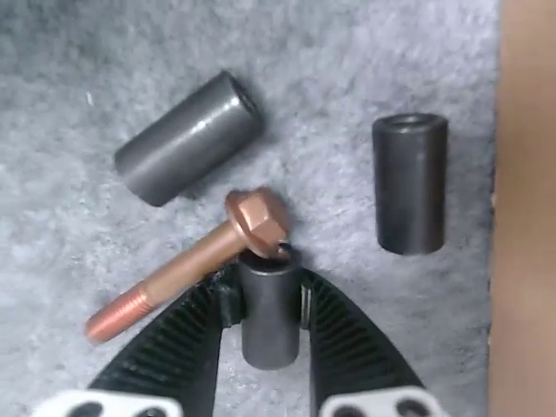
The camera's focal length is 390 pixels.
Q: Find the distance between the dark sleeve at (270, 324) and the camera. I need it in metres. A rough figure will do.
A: 0.11 m
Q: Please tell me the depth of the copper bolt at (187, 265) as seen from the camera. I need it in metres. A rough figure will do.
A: 0.11 m
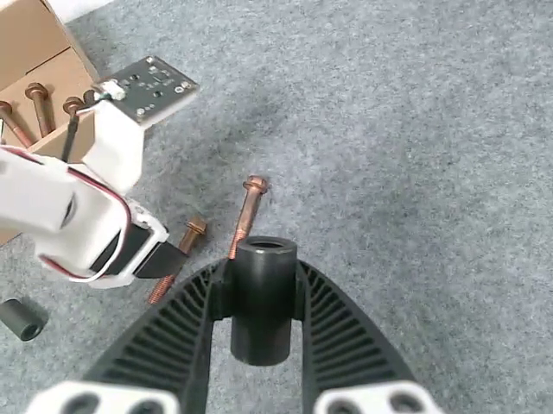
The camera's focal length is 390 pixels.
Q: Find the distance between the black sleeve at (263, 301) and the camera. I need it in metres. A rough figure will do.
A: 0.12 m
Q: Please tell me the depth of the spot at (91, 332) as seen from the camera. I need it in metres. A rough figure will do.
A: 0.31 m
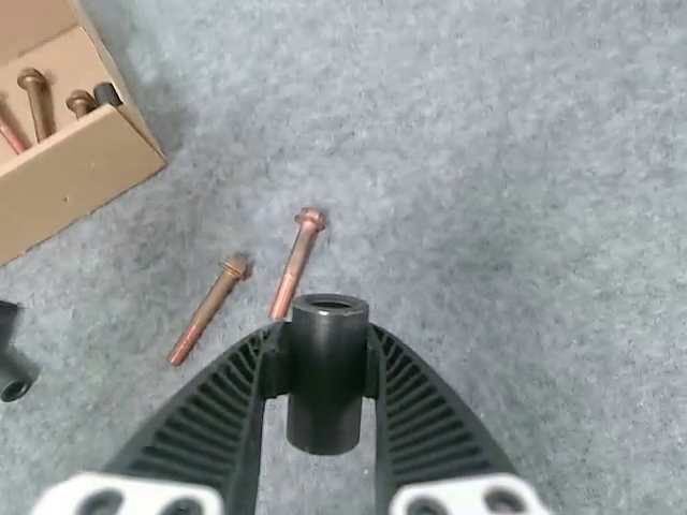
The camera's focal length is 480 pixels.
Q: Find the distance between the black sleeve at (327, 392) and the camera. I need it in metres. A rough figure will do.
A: 0.12 m
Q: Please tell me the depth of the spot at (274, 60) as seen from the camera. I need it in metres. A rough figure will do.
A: 0.38 m
